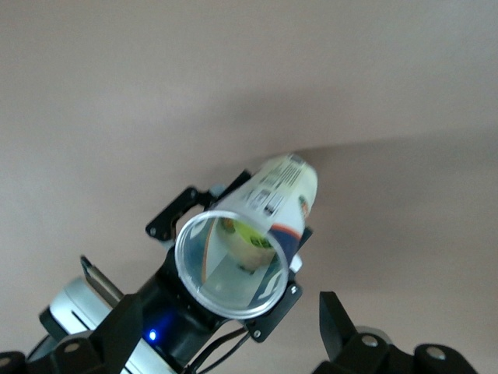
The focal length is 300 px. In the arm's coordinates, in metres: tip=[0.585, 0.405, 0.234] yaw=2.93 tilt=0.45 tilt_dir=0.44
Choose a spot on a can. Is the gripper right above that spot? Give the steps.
Can: at (236, 249)
Spot straight below the gripper: (268, 236)
Gap right in the image ~ -0.025 m
Gap up in the image ~ -0.015 m
Image right, in the arm's axes = (cos(yaw), sin(yaw)) = (cos(2.93), sin(2.93)) = (-0.978, 0.210)
Image up, in the arm's axes = (-sin(yaw), cos(yaw)) = (-0.210, -0.978)
Move = gap right * image right + gap up * image up = -0.025 * (-0.978, 0.210) + (-0.015) * (-0.210, -0.978) = (0.028, 0.009) m
Goal = tip + move = (0.585, 0.405) + (0.028, 0.009) = (0.613, 0.414) m
Length of the move = sqrt(0.028**2 + 0.009**2) = 0.029 m
Lined up (within 0.02 m)? 0.029 >= 0.02, so no
